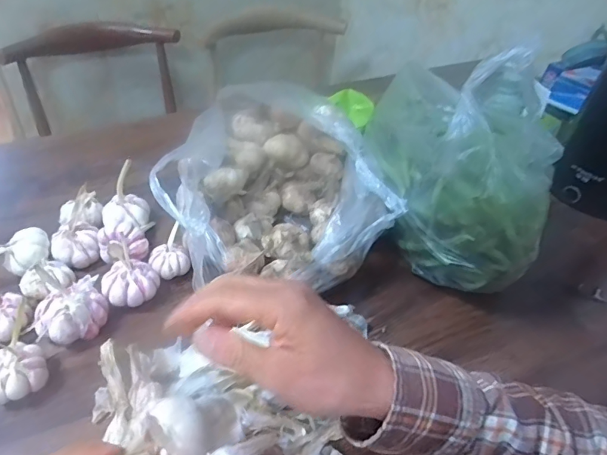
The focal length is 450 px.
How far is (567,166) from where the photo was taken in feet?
2.135

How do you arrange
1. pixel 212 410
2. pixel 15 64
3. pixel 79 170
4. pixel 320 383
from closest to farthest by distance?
pixel 320 383 < pixel 212 410 < pixel 79 170 < pixel 15 64

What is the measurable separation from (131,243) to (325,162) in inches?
9.65

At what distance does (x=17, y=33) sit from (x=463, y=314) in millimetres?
1235

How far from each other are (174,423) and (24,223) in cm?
42.7

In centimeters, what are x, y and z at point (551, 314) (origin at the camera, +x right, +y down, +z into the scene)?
(26.8, 9.5, 51.2)

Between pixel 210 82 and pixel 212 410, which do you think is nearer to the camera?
pixel 212 410

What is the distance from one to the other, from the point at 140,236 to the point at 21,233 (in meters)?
0.135

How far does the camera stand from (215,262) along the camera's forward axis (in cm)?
48.5

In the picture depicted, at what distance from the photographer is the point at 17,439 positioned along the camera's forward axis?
1.145 feet

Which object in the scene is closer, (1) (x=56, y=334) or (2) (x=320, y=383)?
(2) (x=320, y=383)

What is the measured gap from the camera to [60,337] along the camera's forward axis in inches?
15.75

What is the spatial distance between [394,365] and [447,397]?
0.035 metres

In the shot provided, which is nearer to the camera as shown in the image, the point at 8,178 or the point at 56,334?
the point at 56,334

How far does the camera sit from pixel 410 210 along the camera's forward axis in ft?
1.496

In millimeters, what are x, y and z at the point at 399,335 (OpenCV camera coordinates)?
(99, 112, 477)

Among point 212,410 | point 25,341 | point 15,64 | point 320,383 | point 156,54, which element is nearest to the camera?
point 320,383

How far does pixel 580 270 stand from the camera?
0.571 m

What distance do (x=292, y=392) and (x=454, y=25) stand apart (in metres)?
1.201

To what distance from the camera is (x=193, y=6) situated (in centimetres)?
125.7

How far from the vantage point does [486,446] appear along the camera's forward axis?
279 millimetres

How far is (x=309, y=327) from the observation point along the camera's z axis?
10.15 inches

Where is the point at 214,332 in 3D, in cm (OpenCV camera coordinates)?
(-5.1, 6.1, 25.5)
